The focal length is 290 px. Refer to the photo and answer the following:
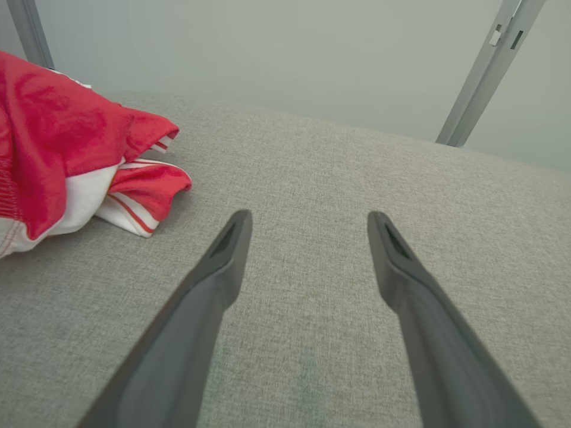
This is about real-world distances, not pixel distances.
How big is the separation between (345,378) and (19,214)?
19.1 centimetres

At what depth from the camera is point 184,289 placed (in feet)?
0.243

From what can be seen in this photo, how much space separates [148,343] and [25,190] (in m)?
0.158

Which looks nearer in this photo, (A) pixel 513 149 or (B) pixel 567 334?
(B) pixel 567 334

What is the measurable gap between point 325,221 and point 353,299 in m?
0.068

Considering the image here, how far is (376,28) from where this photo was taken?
548mm

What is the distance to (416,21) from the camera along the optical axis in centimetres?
52.9

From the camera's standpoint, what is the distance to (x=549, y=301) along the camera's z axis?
19.9 centimetres

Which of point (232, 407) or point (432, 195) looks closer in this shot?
point (232, 407)

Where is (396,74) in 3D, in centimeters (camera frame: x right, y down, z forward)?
(23.5, -29.7, 59.4)

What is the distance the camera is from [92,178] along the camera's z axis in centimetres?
18.2

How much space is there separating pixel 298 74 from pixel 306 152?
0.398 meters

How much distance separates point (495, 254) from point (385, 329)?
0.414 feet

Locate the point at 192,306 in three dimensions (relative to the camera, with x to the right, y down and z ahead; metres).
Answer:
(-0.022, 0.022, 0.071)

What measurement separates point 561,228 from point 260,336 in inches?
11.95

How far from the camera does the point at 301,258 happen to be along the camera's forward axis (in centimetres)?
20.3

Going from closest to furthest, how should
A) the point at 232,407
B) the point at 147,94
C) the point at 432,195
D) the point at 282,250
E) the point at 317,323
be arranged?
the point at 232,407, the point at 317,323, the point at 282,250, the point at 432,195, the point at 147,94

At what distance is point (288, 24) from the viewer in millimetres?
566

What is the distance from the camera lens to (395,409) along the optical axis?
14.6cm

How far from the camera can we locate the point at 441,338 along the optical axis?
62 mm

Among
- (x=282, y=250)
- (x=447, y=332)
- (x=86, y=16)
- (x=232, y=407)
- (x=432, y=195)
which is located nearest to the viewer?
(x=447, y=332)

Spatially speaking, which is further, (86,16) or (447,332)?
(86,16)

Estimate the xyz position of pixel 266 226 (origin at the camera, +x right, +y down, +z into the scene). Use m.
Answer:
(-0.014, 0.010, 0.220)
